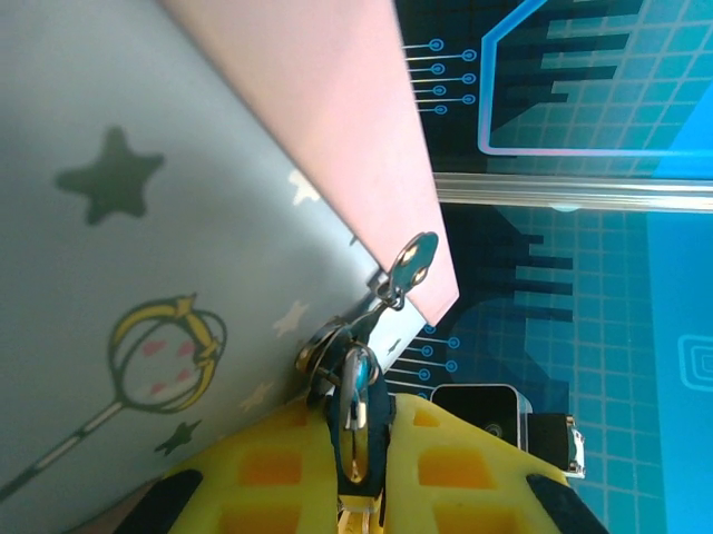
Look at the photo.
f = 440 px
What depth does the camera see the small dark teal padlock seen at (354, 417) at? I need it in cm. Somewhere near 7.1 centimetres.
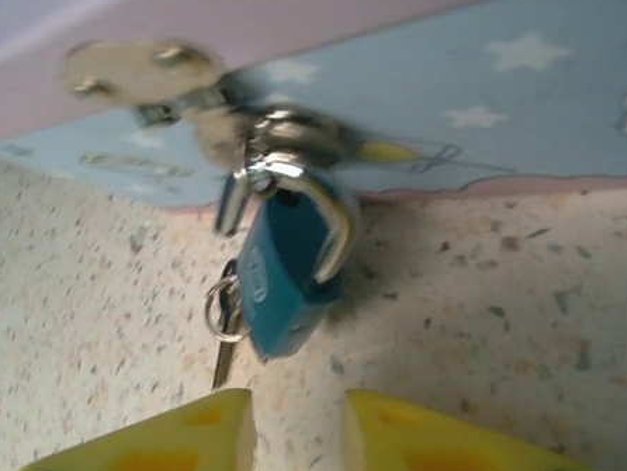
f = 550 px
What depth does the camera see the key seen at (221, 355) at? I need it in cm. Somewhere near 12.9 centimetres.
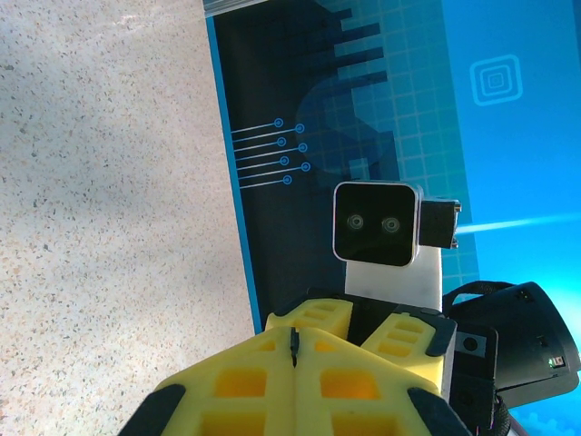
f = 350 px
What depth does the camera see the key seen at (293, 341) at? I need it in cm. Somewhere near 8.0 centimetres.
